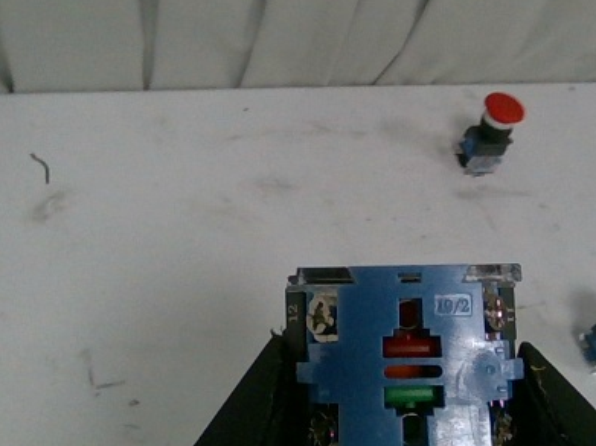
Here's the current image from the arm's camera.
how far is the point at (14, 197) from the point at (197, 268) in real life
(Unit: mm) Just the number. 146
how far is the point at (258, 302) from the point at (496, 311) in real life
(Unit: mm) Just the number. 365
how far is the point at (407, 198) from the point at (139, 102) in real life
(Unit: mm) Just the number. 253
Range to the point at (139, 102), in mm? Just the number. 547
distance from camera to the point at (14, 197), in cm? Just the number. 46.2
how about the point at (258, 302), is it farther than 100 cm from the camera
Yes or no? no
